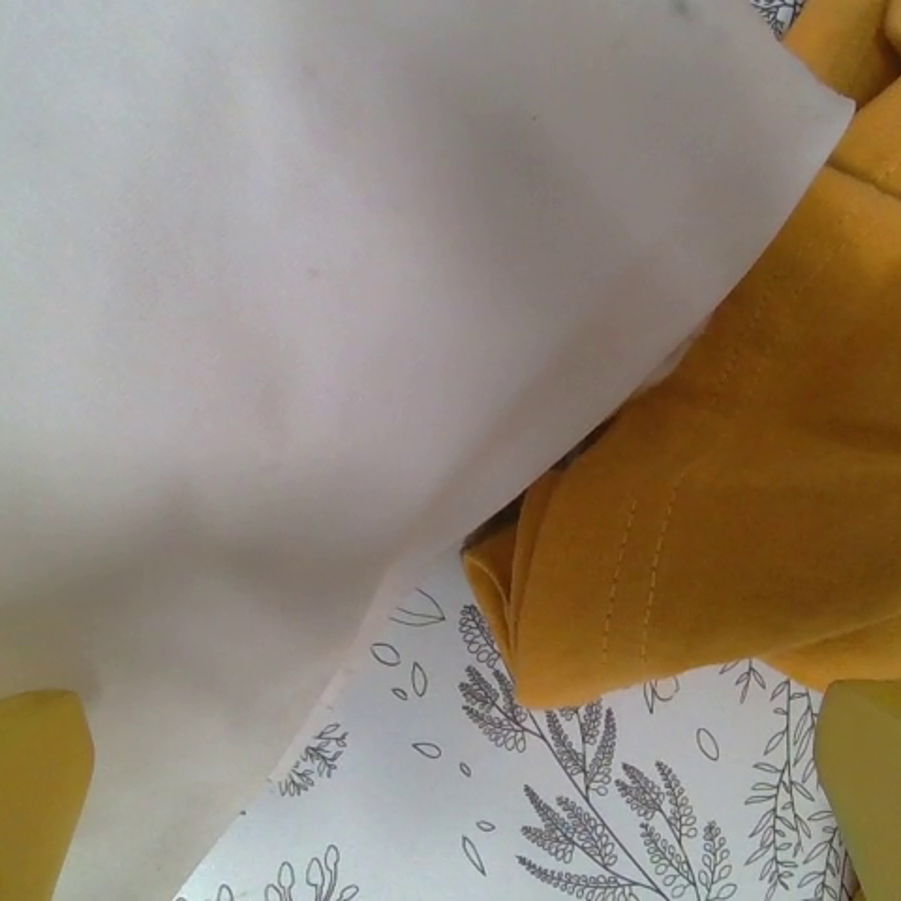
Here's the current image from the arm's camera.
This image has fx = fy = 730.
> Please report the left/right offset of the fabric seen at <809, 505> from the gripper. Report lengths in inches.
2.3 in to the right
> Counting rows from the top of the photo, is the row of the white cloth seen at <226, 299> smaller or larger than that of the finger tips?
smaller
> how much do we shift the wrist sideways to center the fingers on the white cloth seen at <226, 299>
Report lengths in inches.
1.2 in to the left
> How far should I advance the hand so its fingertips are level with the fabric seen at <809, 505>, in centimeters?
3.5 cm
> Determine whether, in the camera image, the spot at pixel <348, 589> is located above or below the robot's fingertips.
above
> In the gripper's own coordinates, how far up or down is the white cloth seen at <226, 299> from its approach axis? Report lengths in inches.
1.9 in up
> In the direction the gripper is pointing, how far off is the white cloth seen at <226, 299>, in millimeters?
29 mm
